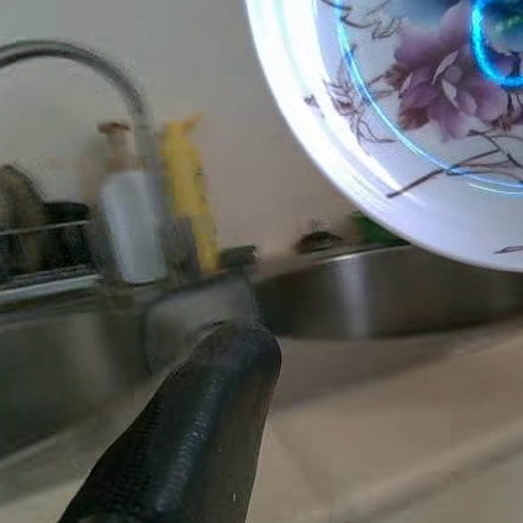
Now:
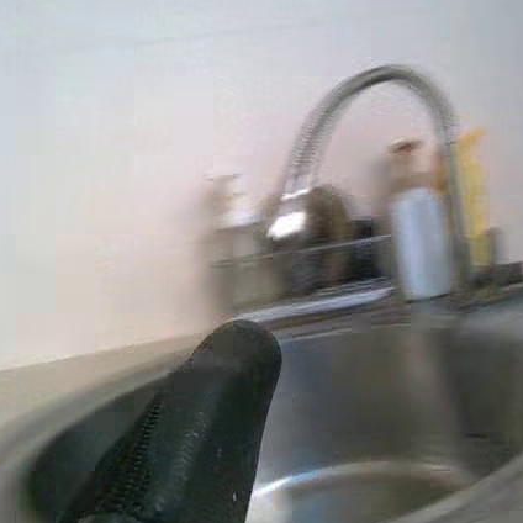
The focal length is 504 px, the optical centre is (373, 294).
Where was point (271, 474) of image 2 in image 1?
out of view
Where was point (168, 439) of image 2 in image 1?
on the gripper
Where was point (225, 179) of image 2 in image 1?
out of view
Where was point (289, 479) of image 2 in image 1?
out of view
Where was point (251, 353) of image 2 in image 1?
on the gripper
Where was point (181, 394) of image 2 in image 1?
on the gripper
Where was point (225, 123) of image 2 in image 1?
out of view
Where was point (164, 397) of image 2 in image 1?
on the gripper
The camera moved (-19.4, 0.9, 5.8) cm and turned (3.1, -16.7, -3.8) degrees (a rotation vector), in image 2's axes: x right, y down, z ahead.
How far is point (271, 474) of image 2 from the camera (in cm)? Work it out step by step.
Match in image 1: out of view, so can't triangulate
Estimated depth ≈ 51.2 cm
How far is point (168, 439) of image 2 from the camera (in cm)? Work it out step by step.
Match in image 1: it moves with the camera, so can't triangulate
Estimated depth ≈ 6.2 cm
